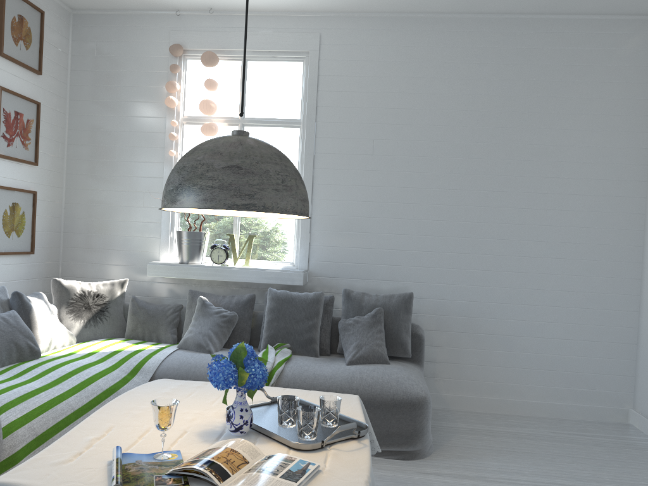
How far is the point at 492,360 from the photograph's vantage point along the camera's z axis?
5237 millimetres

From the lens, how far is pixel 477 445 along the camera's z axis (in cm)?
430

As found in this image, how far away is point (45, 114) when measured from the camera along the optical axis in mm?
5278

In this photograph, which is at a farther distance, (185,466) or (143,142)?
(143,142)

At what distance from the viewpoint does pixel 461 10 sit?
5132mm

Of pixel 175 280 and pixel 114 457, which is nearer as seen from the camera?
pixel 114 457

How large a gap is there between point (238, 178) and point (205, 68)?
4.00 metres

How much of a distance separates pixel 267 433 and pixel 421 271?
3.33 m

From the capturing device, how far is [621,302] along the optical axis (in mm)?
5116

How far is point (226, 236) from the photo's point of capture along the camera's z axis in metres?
5.56

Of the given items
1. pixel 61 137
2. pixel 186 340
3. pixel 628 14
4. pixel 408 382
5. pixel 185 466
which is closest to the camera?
pixel 185 466

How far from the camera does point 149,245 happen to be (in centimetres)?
556

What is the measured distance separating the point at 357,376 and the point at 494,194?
224 centimetres

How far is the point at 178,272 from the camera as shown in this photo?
5.24 metres

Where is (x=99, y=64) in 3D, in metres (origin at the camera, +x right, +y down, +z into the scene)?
(-2.24, -1.88, 5.59)

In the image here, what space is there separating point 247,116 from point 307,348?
2376mm

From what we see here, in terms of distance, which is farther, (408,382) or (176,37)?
(176,37)

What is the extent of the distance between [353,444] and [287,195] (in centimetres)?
101

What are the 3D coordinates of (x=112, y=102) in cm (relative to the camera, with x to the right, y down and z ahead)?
(-211, -150, 558)

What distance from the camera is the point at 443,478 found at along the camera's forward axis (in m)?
3.66

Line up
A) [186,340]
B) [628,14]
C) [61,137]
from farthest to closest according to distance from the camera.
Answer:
[61,137] → [628,14] → [186,340]

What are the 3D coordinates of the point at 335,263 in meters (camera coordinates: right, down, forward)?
(0.11, 0.10, 5.38)

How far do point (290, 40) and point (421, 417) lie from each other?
3.64 metres
